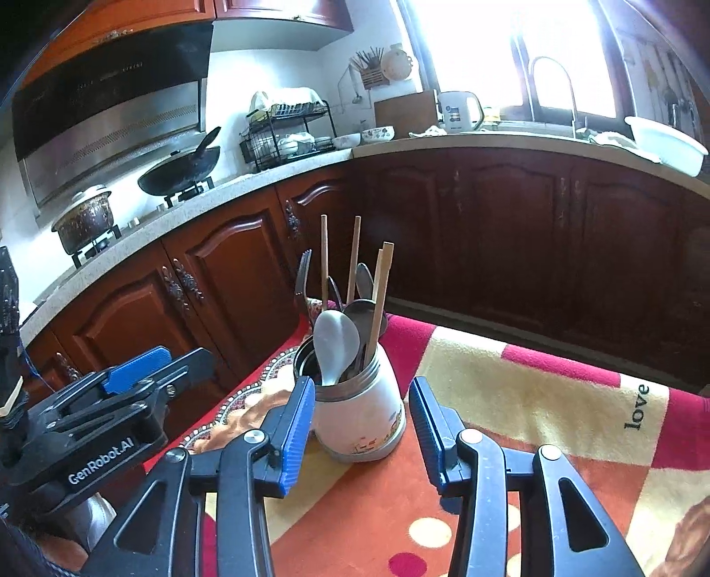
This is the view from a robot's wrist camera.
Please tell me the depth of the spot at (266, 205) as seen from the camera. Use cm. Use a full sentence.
From the lens, the spot at (266, 205) is about 78.3 centimetres away.
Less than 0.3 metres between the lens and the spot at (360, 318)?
Yes.
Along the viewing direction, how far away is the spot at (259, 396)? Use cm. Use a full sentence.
Along the camera's viewing axis, the spot at (259, 396) is 39.7 centimetres out.
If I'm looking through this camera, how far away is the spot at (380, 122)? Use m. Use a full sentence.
The distance from the camera to the spot at (380, 122) is 1.305 metres.
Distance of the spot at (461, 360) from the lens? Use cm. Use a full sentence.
The range from the camera to the spot at (461, 360) is 31.3 centimetres.
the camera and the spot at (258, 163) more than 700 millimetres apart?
Yes.
